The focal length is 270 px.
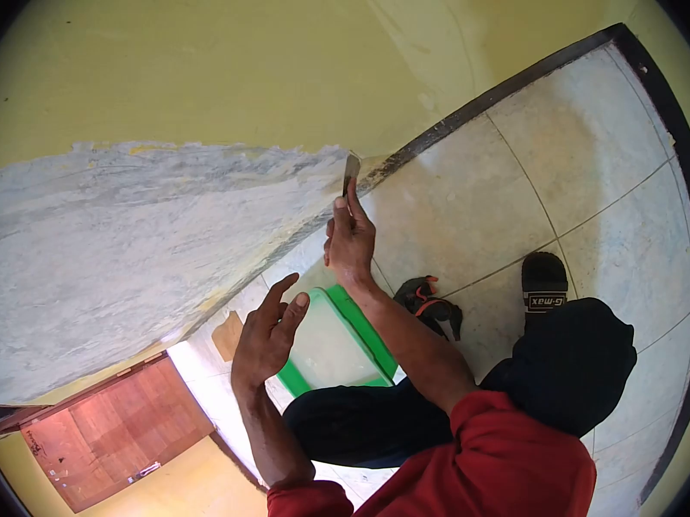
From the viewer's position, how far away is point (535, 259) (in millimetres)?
412

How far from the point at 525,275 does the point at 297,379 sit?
69.7cm

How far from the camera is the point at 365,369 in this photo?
665 millimetres

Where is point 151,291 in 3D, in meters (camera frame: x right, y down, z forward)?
(-0.338, 0.058, 0.371)

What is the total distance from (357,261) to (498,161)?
0.355 meters

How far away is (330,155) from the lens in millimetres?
319

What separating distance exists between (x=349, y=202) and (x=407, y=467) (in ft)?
1.186

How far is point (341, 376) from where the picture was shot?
702mm

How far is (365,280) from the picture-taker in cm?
35.3

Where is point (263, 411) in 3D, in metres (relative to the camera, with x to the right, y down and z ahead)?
(-0.097, 0.184, 0.268)

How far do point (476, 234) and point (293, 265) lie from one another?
1.672ft

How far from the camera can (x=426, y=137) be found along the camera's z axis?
44.0 centimetres

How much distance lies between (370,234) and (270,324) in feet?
0.580

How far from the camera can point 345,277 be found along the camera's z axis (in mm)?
358

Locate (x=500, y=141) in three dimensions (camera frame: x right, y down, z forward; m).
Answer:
(0.305, -0.229, 0.418)

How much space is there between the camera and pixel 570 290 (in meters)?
0.386

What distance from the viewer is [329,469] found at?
1.025 metres
